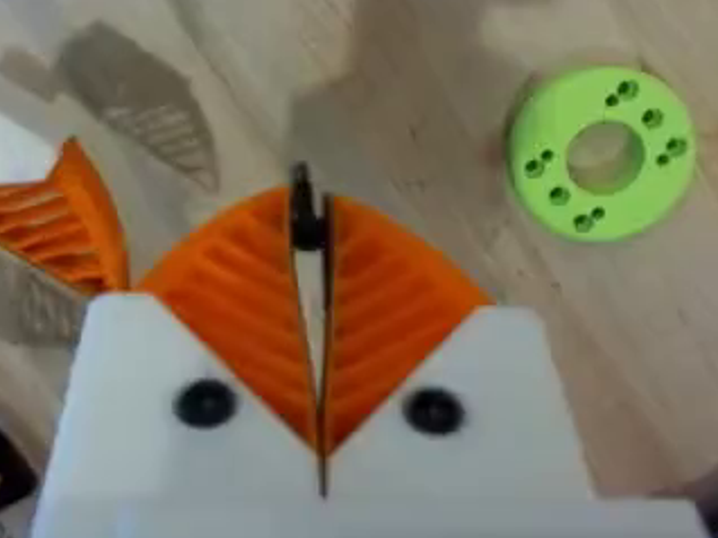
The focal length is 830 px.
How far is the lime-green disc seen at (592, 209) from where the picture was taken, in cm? 41.5 cm
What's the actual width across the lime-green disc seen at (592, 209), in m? 0.090 m
